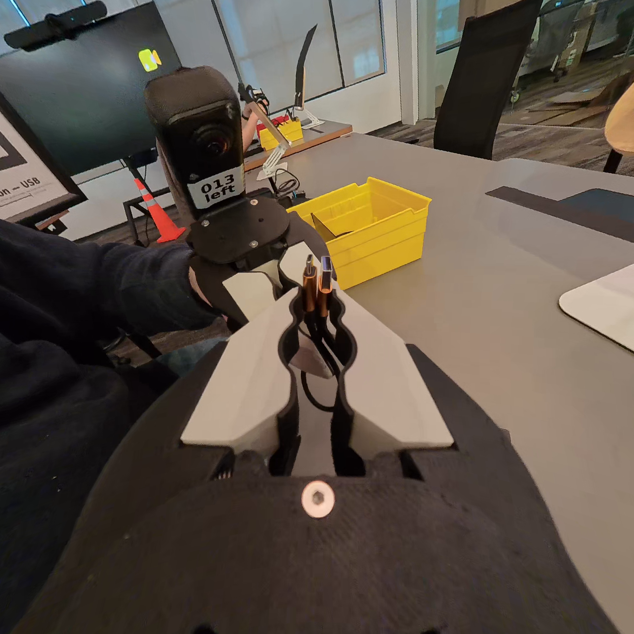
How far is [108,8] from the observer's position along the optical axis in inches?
122.48

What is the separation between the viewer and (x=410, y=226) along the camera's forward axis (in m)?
0.419

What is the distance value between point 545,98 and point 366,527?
525.9cm

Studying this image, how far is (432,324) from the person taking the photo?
0.358 metres

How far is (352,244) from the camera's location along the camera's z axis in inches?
15.98

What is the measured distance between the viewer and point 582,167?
1936mm

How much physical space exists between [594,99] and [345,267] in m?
4.214

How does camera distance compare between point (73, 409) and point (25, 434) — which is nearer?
point (25, 434)

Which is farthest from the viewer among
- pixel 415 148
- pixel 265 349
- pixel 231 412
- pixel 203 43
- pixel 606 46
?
pixel 606 46

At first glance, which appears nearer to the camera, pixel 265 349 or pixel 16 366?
pixel 265 349

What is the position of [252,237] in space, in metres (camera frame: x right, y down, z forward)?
(-0.046, -0.057, 0.190)

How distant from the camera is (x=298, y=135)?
1.806 metres

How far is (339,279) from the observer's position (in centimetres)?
44.5

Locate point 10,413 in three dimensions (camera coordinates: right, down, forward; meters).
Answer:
(-0.236, 0.075, 0.205)

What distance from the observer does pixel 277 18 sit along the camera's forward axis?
12.103 ft

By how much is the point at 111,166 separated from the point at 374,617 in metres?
5.635

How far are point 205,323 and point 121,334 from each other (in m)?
0.189
